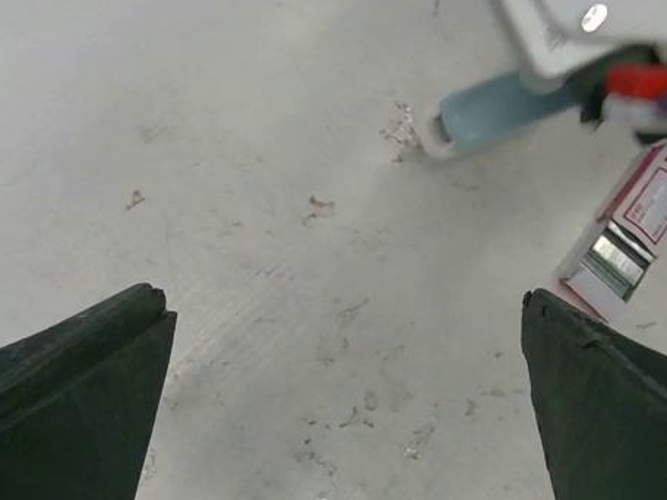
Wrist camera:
line length pixel x=142, y=379 to pixel x=331, y=165 (centimetres) ... 23.9
nearest to cam (pixel x=192, y=220|pixel x=60, y=404) ... pixel x=60, y=404
depth of pixel x=331, y=129 (centimetres) ... 36.1
true distance pixel x=275, y=377 to pixel x=329, y=461 (centimetres) ... 5.0
pixel x=329, y=461 distance from lens (centimetres) ... 32.3
range to pixel x=142, y=379 (centimetres) ... 13.3
depth to pixel x=331, y=165 (centimetres) ... 35.7
pixel x=275, y=377 distance to camera (centimetres) ... 32.7
